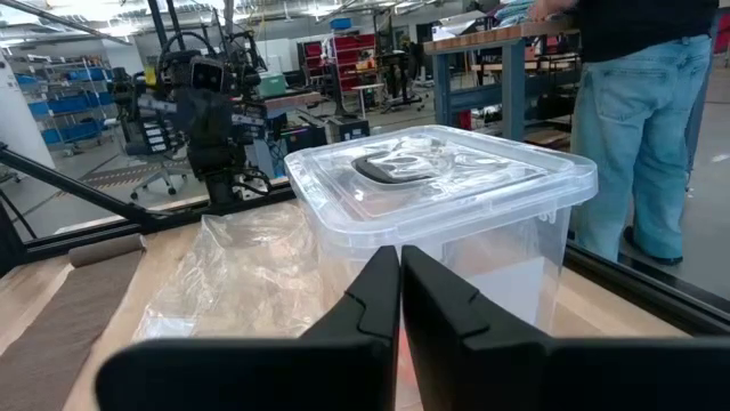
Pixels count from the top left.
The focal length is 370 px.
For this image, determine the depth of the spot at pixel 497,297.
254 millimetres

I want to know how far the spot at pixel 341,363 is from the camera.
34 millimetres

Estimate depth: the spot at pixel 253,193.
758 millimetres

How much greater is the camera distance to the spot at pixel 353,129 than to the spot at pixel 317,296?
2346 millimetres

